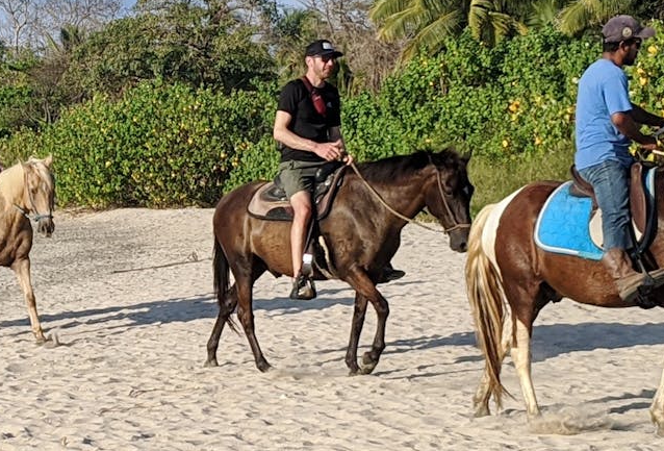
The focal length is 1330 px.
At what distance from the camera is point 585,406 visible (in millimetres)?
9338

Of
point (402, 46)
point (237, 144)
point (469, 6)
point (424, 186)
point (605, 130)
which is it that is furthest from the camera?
point (402, 46)

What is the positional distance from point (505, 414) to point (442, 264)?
32.0ft

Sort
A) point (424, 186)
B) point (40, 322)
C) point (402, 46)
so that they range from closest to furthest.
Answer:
point (424, 186) → point (40, 322) → point (402, 46)

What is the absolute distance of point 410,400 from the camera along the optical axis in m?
9.80

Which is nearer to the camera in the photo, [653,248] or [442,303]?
[653,248]

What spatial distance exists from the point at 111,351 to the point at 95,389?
2.04m

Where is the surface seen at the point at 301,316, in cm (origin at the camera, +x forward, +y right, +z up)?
(1473, -34, -100)

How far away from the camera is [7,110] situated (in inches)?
2070

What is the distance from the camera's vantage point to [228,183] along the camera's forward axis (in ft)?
103

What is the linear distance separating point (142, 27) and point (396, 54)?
356 inches

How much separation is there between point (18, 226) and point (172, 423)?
463 cm

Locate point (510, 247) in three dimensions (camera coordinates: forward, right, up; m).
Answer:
(8.90, 1.20, -0.15)

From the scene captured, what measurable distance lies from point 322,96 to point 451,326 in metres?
3.67

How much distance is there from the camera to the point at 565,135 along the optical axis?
23686 mm

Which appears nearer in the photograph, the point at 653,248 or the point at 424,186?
the point at 653,248

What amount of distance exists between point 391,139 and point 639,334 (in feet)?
51.0

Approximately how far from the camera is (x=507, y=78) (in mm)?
26431

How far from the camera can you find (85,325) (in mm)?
14790

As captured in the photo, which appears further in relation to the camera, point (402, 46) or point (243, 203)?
point (402, 46)

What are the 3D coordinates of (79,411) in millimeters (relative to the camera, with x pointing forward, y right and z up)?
(9775, -1834, -1357)

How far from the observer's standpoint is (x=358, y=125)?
28.8 metres

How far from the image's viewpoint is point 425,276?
57.8 ft
